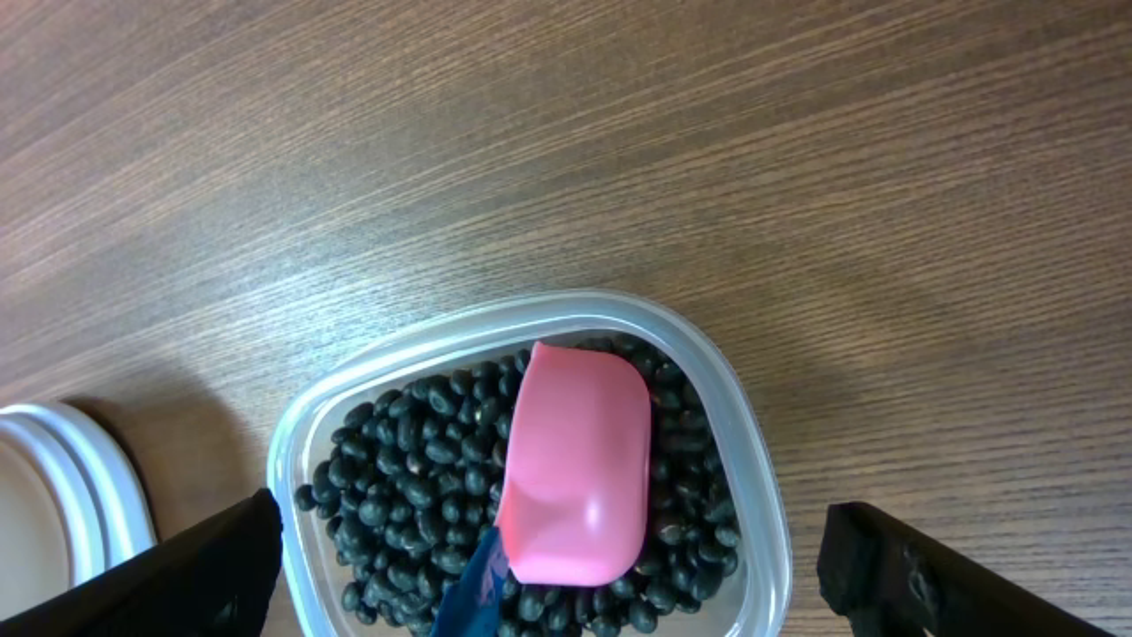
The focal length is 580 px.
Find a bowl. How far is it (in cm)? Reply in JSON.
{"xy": [497, 328], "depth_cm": 16.9}
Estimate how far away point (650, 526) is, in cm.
17.8
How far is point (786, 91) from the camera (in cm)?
20.3
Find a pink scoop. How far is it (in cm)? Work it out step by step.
Location: (572, 515)
Edge pixels: (561, 585), (597, 352)
Span in pixels = sqrt((597 - 561)^2 + (585 - 352)^2) = 236 px
Physical span: about 6.7 cm
Distance from the camera = focal length * physical span / span in pixels = 580 * 6.7 / 236 = 16.5 cm
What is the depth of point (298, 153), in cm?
28.1
